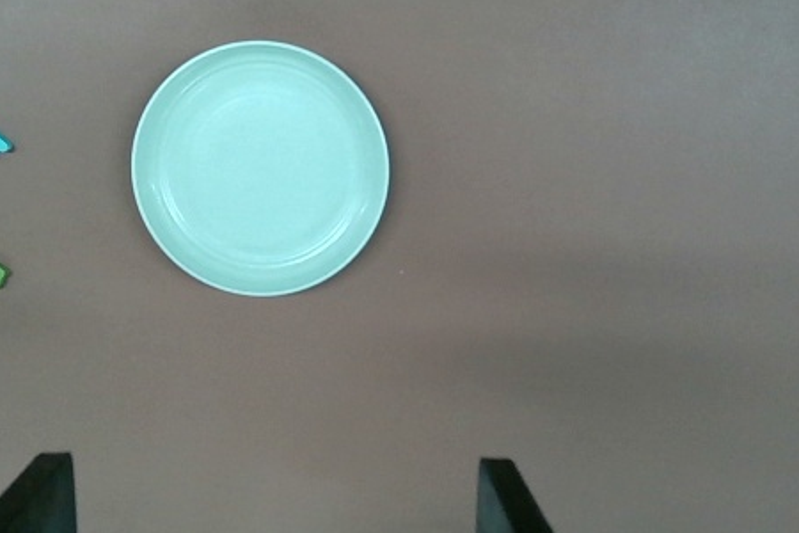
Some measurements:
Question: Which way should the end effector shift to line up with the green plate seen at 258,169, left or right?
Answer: Should be left.

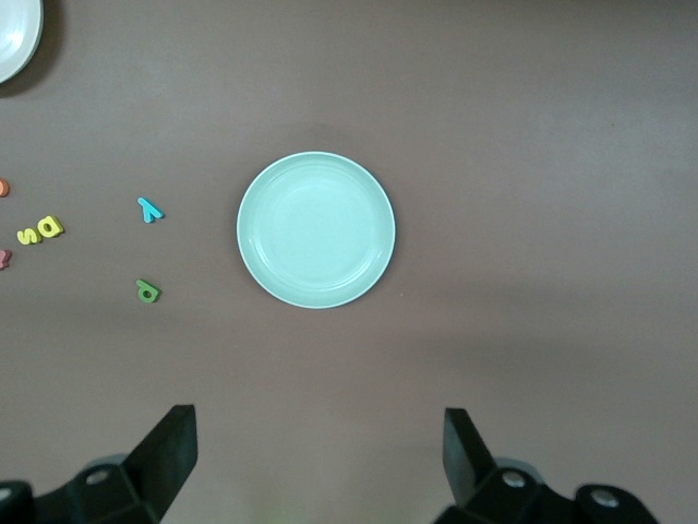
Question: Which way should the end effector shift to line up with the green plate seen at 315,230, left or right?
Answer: Should be left.

